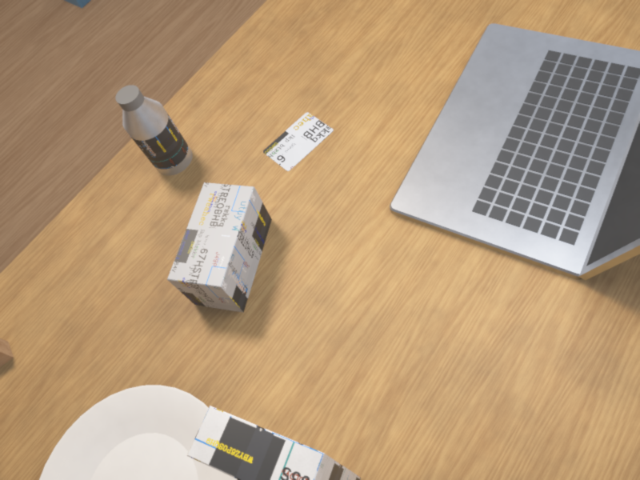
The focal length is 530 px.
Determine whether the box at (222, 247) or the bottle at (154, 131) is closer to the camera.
The box.
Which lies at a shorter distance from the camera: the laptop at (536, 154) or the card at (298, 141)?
The laptop.
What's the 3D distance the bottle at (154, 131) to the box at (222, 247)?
Approx. 19.7 centimetres.
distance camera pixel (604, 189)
Approx. 57.7 centimetres.
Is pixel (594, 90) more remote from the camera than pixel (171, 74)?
No.
